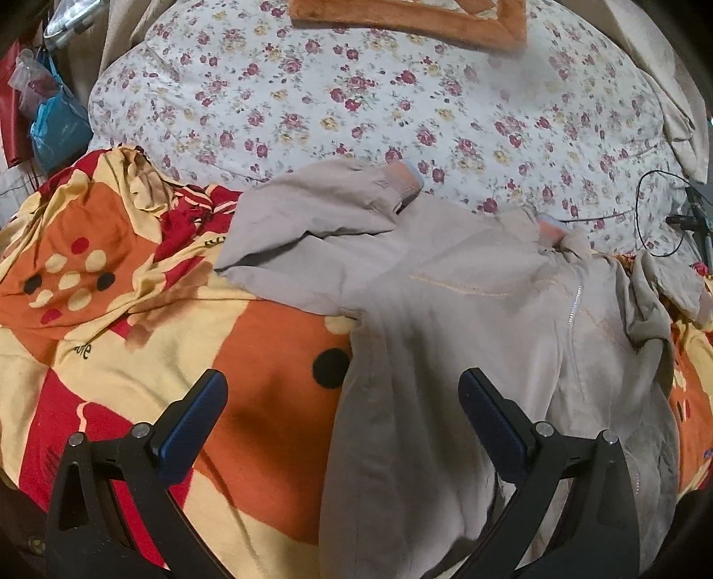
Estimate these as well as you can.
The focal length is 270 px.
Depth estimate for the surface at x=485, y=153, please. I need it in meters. 0.327 m
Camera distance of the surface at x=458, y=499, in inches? 4.3 in
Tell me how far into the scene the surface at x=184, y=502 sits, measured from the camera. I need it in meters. 0.114 m
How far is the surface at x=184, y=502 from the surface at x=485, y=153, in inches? 20.0 in
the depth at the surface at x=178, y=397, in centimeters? 15.9 cm
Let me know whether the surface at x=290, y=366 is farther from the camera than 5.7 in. Yes
